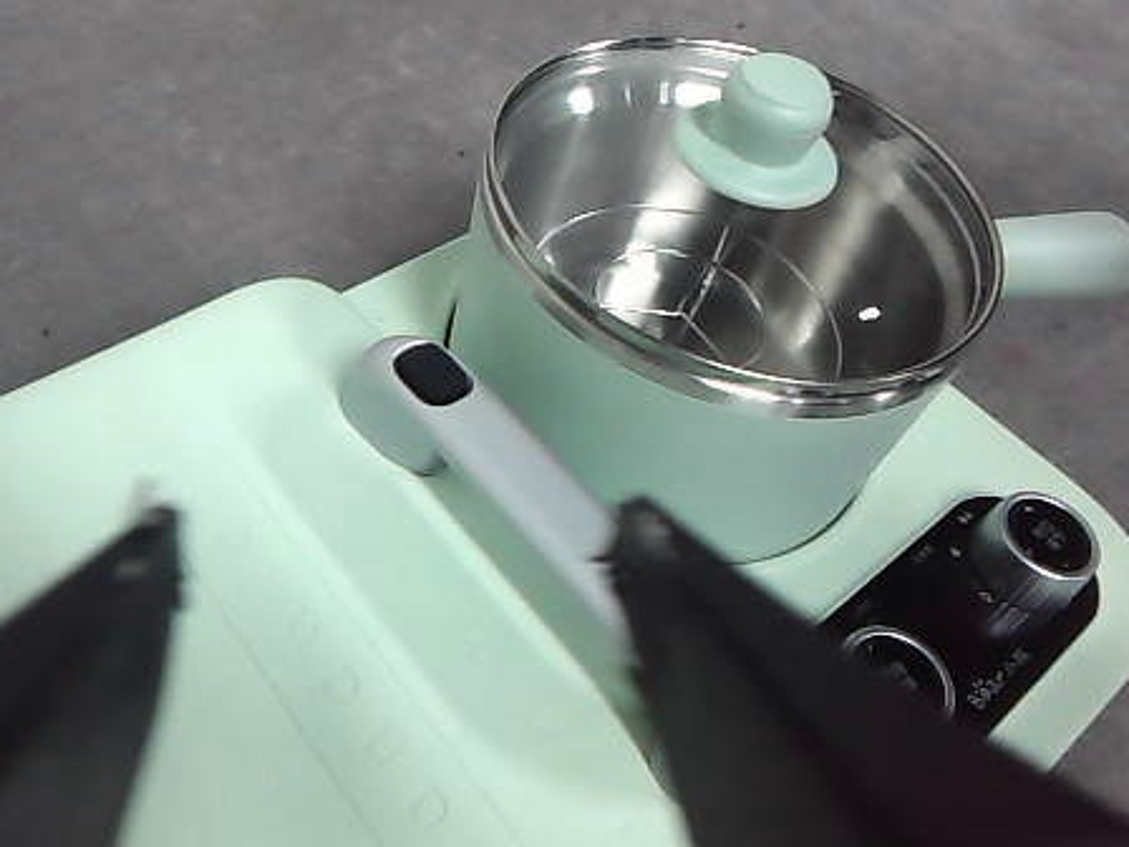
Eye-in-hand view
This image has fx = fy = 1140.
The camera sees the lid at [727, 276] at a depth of sixteen inches.
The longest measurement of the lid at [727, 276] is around six inches.
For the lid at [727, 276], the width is four inches.
